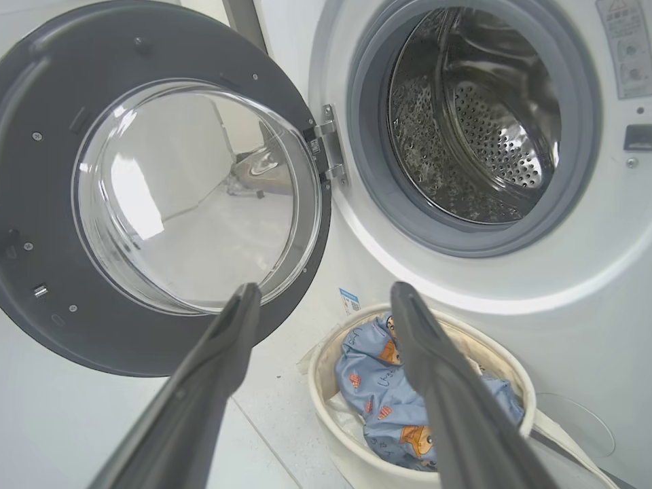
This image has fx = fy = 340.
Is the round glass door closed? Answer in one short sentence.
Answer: No, the round glass door is open.
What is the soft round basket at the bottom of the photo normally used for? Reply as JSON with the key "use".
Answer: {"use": "holding and carrying laundry"}
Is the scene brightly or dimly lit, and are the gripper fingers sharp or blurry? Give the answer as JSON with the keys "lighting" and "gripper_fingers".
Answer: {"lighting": "bright", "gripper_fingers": "blurry"}
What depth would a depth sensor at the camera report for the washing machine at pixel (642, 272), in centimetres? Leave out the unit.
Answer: 29.9
